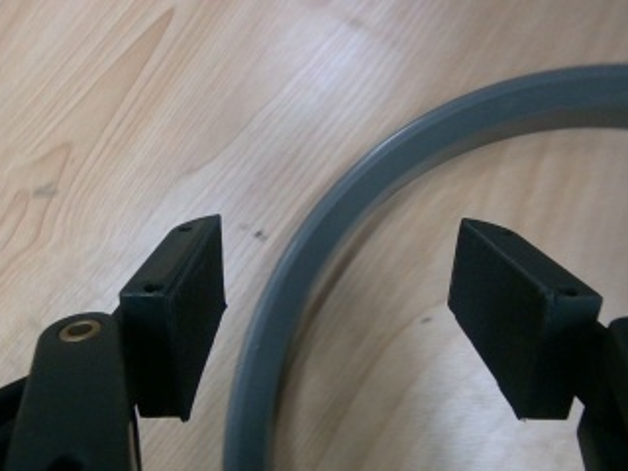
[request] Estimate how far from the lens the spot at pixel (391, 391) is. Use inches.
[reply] The camera is 5.7 inches from the spot at pixel (391, 391).
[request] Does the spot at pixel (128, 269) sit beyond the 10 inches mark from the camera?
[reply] No.
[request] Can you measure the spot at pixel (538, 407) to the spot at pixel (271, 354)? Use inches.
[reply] approx 2.9 inches
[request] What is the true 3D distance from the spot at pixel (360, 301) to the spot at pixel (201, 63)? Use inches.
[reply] roughly 4.6 inches
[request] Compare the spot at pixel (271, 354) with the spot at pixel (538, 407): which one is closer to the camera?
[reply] Looks like the spot at pixel (538, 407).
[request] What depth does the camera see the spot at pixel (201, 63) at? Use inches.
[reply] 6.9 inches or so.
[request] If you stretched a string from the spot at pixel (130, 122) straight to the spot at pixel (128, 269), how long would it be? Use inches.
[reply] I'd say 2.4 inches.
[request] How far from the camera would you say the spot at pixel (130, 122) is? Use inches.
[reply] Depth: 6.7 inches.
